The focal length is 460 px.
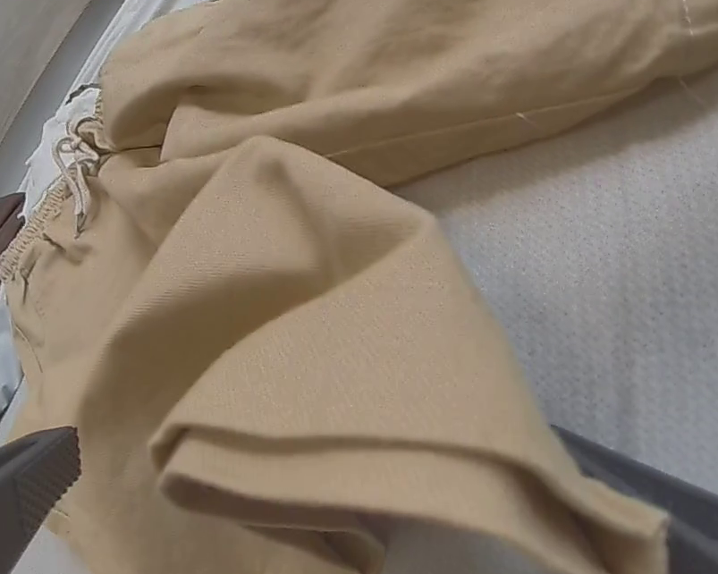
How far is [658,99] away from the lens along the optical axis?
91 mm

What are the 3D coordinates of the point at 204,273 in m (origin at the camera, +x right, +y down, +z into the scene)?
(-0.036, -0.003, 0.104)

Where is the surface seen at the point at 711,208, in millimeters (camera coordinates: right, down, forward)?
(69, -12, 79)

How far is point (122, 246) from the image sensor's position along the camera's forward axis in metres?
0.28

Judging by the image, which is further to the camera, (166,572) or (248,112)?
(248,112)

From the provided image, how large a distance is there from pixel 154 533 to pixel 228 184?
9.7 cm

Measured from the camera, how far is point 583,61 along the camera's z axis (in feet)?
0.29

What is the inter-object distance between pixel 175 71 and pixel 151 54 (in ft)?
0.28

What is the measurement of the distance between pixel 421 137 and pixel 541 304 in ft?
0.17

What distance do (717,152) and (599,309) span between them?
0.132 ft

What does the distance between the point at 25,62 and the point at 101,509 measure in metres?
1.15

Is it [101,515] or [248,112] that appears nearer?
[101,515]

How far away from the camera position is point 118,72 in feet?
0.82

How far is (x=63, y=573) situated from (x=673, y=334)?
0.27 metres

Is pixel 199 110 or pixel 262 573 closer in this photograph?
pixel 262 573

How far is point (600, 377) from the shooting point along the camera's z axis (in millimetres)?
86

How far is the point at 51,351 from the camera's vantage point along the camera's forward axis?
299mm

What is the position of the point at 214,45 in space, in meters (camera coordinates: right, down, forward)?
(-0.060, -0.101, 0.171)

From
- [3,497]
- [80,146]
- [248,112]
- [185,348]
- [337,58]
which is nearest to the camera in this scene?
[3,497]

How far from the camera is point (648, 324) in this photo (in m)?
0.08

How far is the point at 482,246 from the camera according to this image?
114 millimetres

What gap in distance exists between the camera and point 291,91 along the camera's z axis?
163mm

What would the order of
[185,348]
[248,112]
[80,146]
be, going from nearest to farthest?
[185,348]
[248,112]
[80,146]
